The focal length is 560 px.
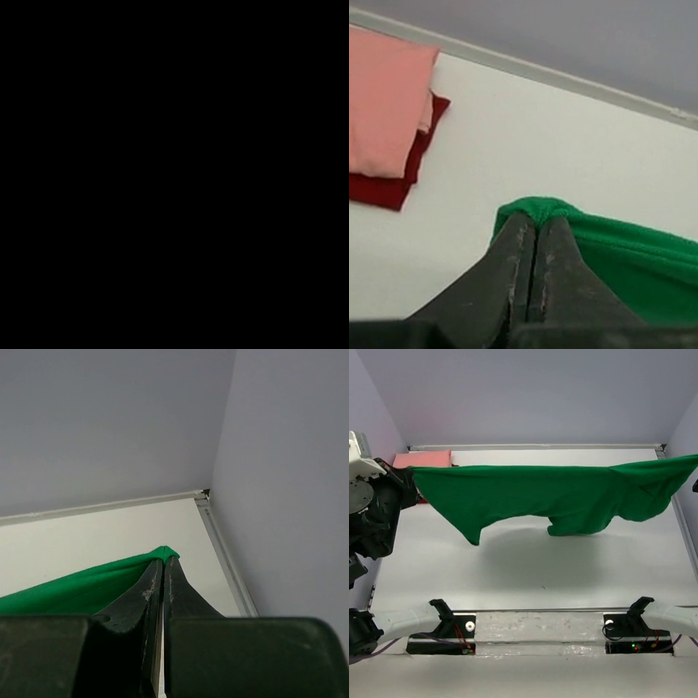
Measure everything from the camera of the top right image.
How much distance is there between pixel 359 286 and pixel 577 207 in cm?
29.7

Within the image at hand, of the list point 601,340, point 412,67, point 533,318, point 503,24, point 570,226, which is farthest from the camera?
point 503,24

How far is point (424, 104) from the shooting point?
721 millimetres

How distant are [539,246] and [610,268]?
0.143ft

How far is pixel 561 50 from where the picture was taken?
33.95 inches

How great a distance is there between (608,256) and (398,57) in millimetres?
640

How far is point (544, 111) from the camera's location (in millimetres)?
835

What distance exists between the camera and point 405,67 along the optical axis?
73.5cm

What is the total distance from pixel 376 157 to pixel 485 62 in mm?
276

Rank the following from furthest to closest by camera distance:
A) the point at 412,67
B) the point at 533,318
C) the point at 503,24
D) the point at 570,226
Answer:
the point at 503,24, the point at 412,67, the point at 570,226, the point at 533,318

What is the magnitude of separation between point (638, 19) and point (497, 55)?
0.229 m

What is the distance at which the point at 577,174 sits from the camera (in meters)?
0.791

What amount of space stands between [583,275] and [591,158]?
717mm

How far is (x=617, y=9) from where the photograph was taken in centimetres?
78.1

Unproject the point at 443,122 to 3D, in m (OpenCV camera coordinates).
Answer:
(-0.108, -0.071, 0.777)

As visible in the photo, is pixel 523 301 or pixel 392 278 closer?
pixel 523 301

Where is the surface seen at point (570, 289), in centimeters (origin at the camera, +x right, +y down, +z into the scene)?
(0.8, 1.9, 9.3)

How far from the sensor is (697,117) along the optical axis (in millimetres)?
922

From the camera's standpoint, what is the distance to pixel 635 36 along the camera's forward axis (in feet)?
2.669

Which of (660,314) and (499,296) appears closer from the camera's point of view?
(499,296)

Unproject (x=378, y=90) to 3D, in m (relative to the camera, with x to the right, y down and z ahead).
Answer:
(-0.178, -0.104, 0.700)

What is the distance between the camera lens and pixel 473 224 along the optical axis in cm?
70.8

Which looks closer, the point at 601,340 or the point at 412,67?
the point at 601,340
